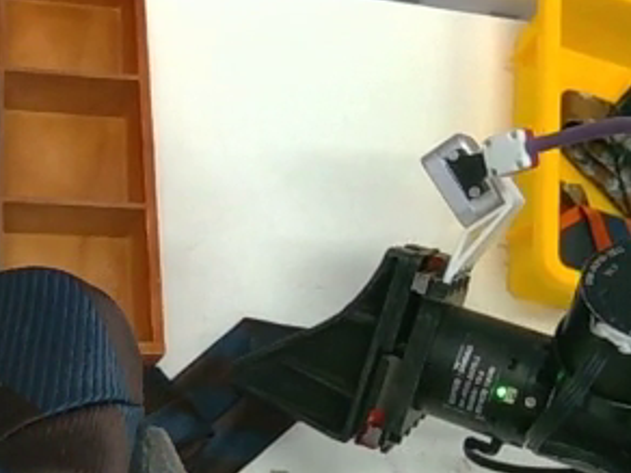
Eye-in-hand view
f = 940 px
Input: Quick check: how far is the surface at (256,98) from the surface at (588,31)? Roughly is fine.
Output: 267 mm.
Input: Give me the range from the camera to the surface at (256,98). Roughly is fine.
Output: 654 mm.
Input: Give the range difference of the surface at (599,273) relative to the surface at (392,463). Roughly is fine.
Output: -179 mm.
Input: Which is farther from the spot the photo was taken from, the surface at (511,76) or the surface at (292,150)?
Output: The surface at (511,76).
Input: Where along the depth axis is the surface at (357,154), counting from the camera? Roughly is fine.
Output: 667 mm.
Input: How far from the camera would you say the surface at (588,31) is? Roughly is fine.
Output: 757 mm.
